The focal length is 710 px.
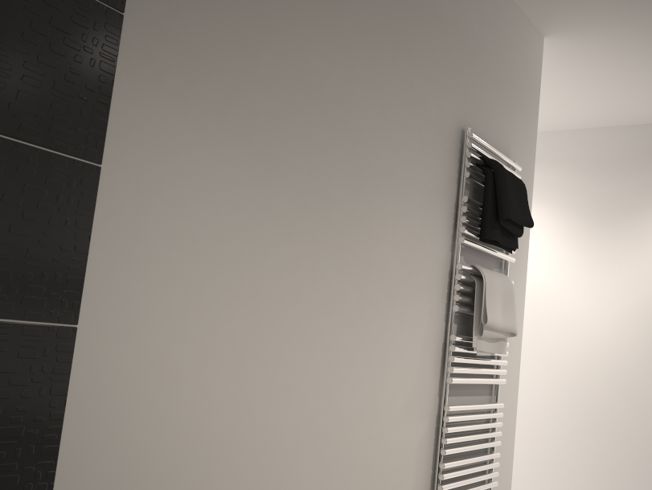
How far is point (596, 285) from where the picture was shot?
4060 mm

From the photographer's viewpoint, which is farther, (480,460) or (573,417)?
(573,417)

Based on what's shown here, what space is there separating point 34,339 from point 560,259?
11.7ft

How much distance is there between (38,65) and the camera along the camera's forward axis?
1150mm

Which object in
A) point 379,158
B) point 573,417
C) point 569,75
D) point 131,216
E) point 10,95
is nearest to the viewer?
point 10,95

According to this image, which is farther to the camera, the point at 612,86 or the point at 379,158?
the point at 612,86

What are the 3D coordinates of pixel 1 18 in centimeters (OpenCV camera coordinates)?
(-50, -35, 110)

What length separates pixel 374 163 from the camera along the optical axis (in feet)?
6.50

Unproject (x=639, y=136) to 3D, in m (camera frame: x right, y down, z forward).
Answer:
(1.79, -0.62, 4.06)

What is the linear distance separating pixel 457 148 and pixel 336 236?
30.3 inches

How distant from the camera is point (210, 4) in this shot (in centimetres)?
146

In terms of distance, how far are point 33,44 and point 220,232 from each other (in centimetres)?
52

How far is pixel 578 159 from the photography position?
4239 millimetres

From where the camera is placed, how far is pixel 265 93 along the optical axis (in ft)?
5.27

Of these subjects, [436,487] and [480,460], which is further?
[480,460]

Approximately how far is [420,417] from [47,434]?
132cm

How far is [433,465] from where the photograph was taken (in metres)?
2.30

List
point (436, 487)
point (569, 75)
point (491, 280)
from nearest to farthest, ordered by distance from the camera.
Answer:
1. point (436, 487)
2. point (491, 280)
3. point (569, 75)

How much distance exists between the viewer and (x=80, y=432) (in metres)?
1.23

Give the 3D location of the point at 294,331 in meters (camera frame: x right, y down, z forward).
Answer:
(-0.07, 0.21, 1.70)

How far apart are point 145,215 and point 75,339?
0.87 ft

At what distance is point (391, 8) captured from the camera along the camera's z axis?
2.04m

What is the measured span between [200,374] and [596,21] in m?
2.30
